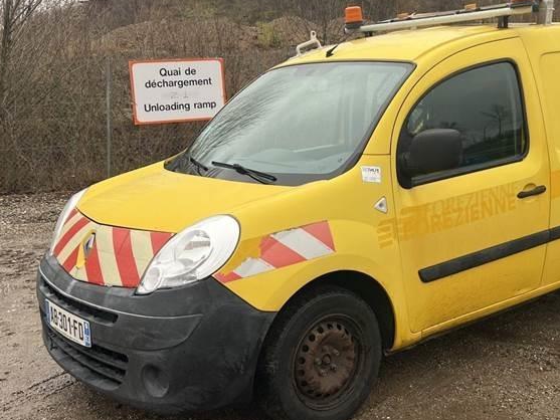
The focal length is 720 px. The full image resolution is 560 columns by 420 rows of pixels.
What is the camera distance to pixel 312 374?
3371mm

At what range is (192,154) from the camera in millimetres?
4313

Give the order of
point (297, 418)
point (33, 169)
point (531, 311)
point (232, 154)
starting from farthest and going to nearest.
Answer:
point (33, 169) → point (531, 311) → point (232, 154) → point (297, 418)

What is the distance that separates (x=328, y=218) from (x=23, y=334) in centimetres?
273

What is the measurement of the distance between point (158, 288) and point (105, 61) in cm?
882

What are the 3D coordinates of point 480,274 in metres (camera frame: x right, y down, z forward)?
(1.08, 0.35, 3.80)

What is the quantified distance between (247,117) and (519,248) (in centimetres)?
176

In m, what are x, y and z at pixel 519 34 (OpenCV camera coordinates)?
(1.40, -1.03, 4.05)

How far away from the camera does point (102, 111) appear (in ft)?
37.1

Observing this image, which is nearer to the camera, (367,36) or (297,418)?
(297,418)

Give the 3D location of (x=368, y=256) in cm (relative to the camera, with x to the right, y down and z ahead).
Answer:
(42, 22, 336)

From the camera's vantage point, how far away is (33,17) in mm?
11402

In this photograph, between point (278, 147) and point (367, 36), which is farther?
point (367, 36)

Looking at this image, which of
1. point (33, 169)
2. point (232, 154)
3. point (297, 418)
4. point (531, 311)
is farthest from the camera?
point (33, 169)

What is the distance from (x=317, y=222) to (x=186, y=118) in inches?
302

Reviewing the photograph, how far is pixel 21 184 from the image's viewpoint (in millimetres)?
10829

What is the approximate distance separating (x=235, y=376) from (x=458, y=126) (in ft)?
5.72

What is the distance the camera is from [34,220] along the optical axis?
29.2 feet

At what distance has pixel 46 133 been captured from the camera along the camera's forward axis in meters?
11.0

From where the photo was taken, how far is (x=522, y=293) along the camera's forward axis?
13.4 feet

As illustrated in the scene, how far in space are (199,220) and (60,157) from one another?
27.6 ft

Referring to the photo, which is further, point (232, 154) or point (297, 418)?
point (232, 154)

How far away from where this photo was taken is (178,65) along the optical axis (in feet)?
34.1
